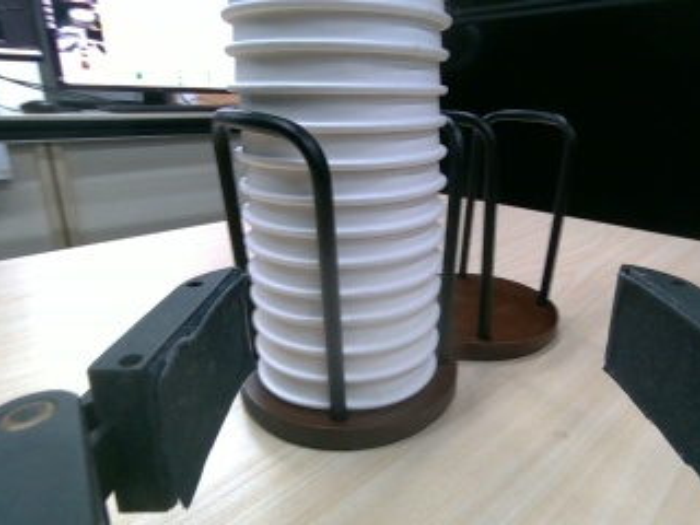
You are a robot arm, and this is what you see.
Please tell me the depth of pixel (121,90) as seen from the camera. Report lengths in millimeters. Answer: 1683
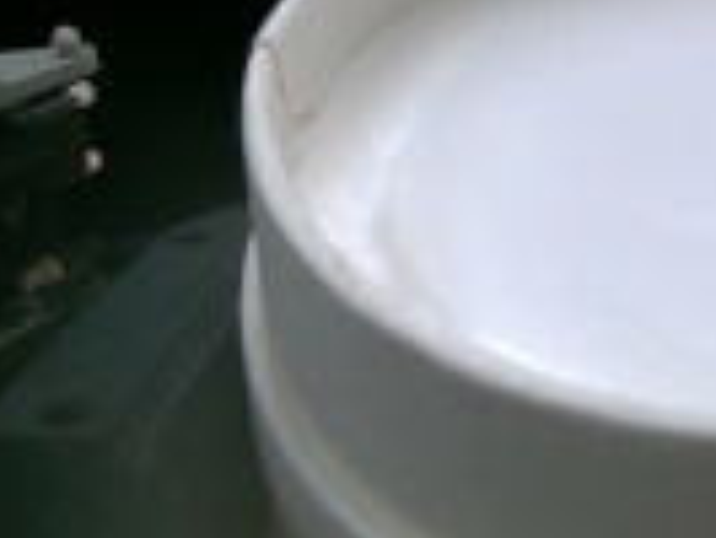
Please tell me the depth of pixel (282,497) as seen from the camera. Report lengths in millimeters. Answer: 77
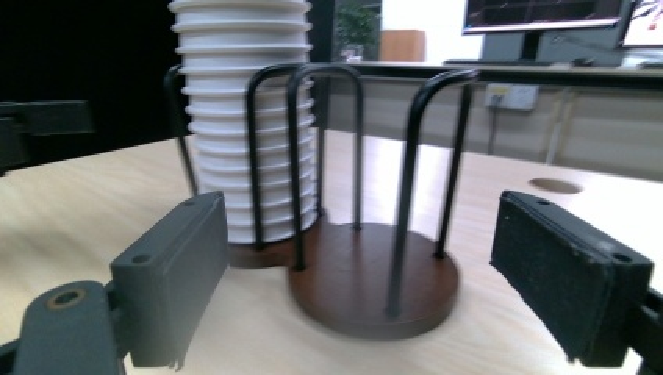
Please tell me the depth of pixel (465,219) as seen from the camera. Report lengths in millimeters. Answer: 296
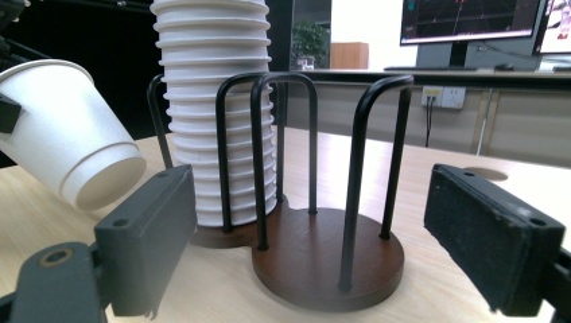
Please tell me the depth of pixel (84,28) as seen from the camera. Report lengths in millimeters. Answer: 1050
